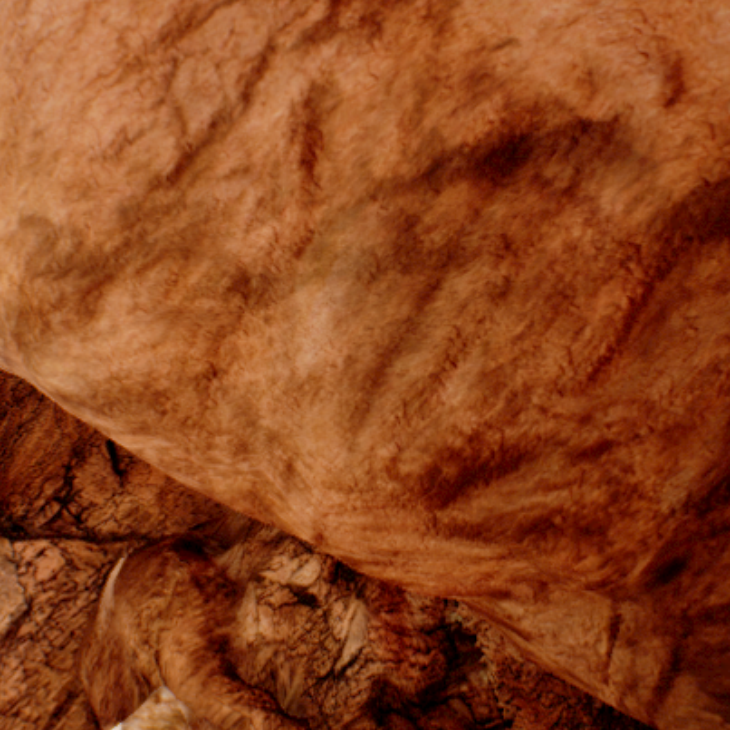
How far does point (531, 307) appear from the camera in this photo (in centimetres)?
448

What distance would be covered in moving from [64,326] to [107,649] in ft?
37.1

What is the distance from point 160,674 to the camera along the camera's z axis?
42.7ft

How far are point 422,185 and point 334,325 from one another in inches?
59.0

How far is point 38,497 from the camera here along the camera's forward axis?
59.0 ft

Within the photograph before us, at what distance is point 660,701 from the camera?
7.33 meters

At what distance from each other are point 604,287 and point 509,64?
5.98 ft

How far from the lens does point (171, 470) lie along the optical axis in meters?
7.64

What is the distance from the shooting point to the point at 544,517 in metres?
5.80

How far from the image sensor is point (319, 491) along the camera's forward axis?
246 inches

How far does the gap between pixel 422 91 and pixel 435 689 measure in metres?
12.9

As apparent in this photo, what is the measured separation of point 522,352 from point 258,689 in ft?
35.1

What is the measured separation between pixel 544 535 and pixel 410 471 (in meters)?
1.68

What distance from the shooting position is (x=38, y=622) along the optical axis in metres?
16.5

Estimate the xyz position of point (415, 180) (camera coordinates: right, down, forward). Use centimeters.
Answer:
(43, -154, 467)

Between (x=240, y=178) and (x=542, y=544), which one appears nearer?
(x=240, y=178)

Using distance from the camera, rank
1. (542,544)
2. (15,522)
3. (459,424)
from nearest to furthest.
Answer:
(459,424), (542,544), (15,522)

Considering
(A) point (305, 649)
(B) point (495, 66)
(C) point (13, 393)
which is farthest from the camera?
(C) point (13, 393)

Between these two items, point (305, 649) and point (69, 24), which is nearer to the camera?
point (69, 24)

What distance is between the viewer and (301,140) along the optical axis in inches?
187

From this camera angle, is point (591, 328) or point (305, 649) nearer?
point (591, 328)

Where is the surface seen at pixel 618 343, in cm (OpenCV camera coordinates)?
(201, -17, 434)

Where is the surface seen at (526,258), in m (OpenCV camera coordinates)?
(1.31, -0.87, 4.49)
